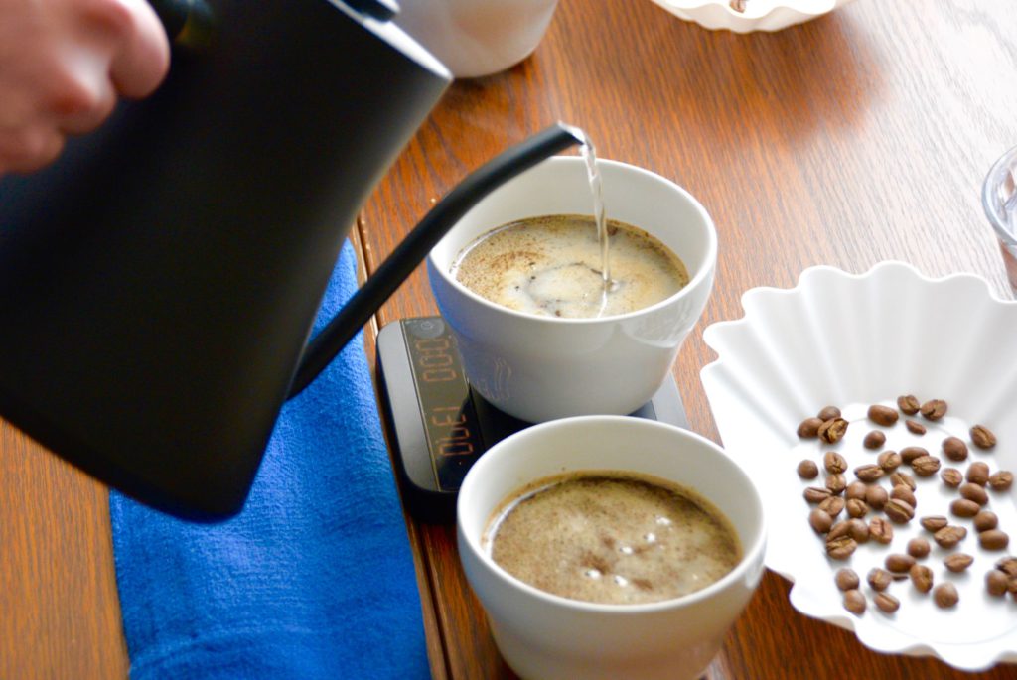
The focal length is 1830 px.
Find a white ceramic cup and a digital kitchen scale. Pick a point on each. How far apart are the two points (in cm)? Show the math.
White ceramic cup: pixel (576, 345), depth ≈ 60.7 cm
Digital kitchen scale: pixel (451, 414), depth ≈ 65.5 cm
Difference in the image plane ≈ 4.9 cm
Depth difference = 65.5 - 60.7 = 4.8 cm
Straight-line distance = sqrt(difference in the image plane^2 + depth difference^2) = sqrt(4.9^2 + 4.8^2) = 6.9 cm
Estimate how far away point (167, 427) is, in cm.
50.1
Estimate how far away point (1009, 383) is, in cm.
67.5
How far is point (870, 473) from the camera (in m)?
0.636
